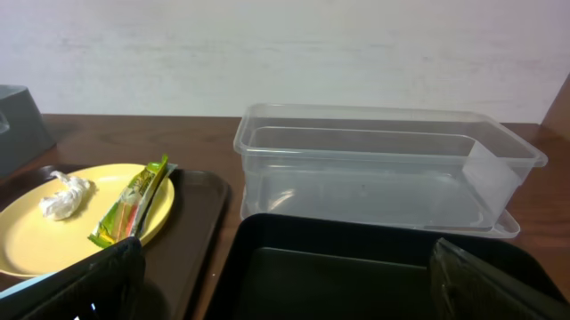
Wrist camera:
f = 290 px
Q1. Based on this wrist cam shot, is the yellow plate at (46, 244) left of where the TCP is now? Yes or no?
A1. Yes.

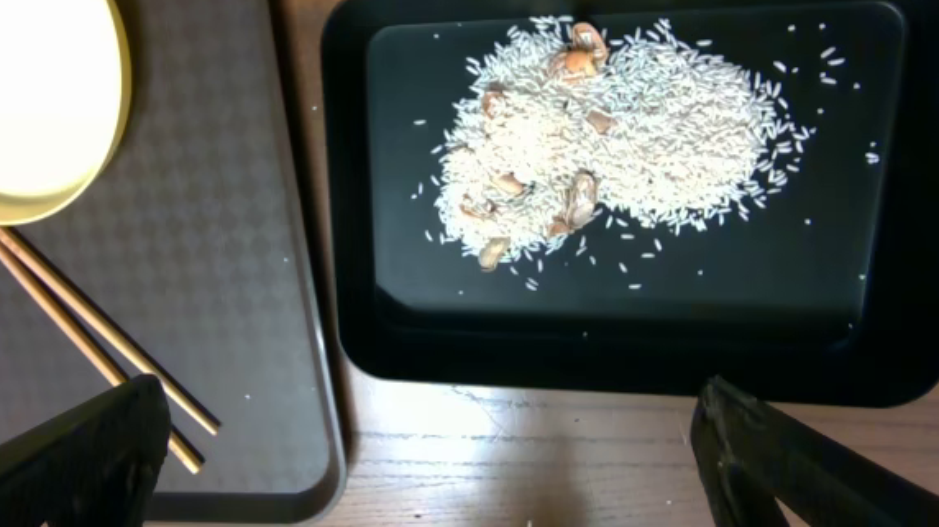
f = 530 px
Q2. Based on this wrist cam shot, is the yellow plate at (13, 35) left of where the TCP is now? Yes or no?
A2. Yes.

